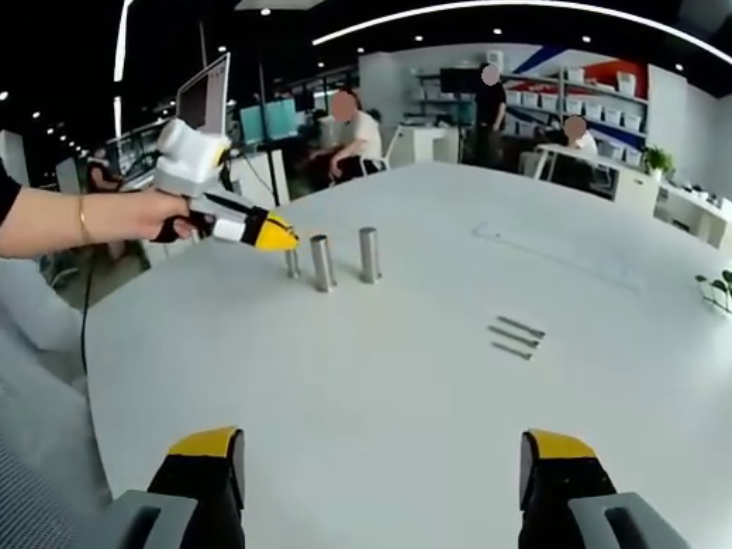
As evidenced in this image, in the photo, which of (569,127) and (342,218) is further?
(569,127)

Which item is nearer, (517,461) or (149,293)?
(517,461)

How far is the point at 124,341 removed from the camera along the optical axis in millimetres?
285

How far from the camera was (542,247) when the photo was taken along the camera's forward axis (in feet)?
1.371

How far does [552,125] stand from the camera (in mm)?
3836

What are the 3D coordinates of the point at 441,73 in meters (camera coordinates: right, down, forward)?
(0.993, -2.735, 3.270)

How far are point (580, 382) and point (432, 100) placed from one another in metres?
5.989

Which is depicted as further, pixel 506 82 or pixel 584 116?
pixel 506 82

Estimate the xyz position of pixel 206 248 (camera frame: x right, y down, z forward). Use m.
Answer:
(-0.303, -0.055, 0.510)

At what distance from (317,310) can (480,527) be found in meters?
0.258

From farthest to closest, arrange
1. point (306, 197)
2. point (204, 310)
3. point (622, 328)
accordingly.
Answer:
point (306, 197), point (204, 310), point (622, 328)

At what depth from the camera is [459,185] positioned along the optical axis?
75.6cm

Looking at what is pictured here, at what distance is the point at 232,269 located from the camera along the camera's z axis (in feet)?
1.381

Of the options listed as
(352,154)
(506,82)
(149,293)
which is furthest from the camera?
(506,82)

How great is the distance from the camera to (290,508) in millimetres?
138

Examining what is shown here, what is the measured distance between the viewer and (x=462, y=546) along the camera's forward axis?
4.28 inches

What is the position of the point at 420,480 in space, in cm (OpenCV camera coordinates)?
(3.4, 12.9, 15.2)

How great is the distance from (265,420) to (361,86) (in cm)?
683.9

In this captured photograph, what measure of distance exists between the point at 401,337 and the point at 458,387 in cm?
7.5

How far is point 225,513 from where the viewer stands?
1.86 inches

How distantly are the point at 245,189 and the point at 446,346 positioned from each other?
2.093m

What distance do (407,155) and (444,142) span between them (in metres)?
0.700

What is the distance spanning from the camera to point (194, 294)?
0.368 m
